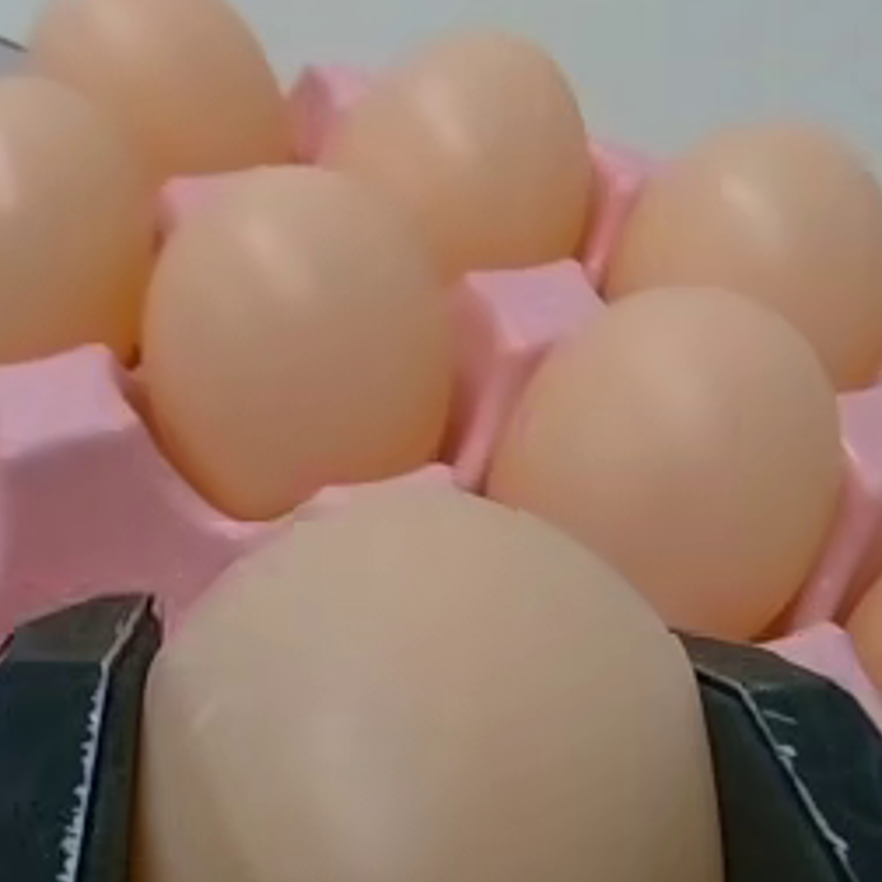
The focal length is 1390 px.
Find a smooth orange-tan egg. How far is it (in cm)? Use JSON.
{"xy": [670, 435], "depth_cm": 15.7}
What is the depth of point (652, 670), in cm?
8.0
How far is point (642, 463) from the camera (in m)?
0.16
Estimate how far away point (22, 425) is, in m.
0.17
